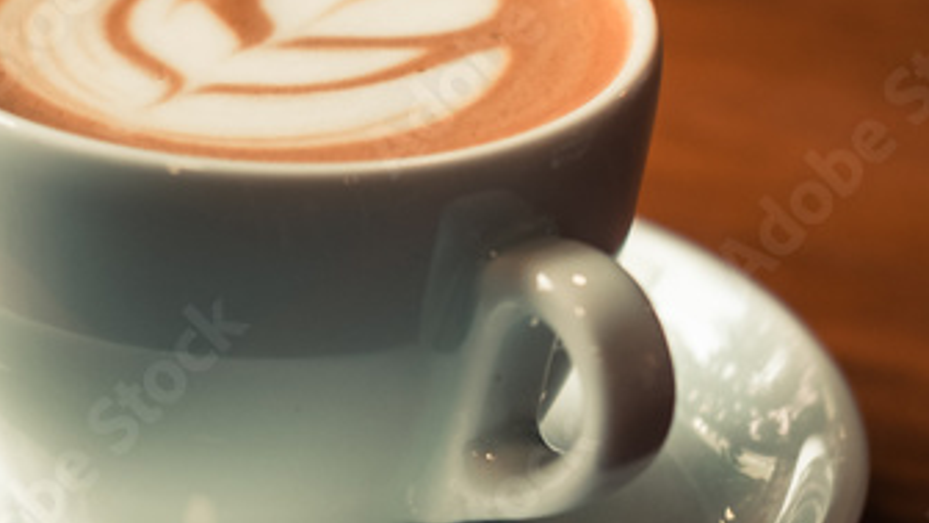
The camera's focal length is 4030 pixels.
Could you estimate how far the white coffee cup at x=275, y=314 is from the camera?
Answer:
46.4 centimetres.
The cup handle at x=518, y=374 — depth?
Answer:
47.7 centimetres.
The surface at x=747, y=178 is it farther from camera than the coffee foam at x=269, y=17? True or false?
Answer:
True.
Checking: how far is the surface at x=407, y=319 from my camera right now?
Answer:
46.9 centimetres.
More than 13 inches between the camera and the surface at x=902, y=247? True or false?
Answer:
True.
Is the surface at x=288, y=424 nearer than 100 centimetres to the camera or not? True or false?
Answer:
True.
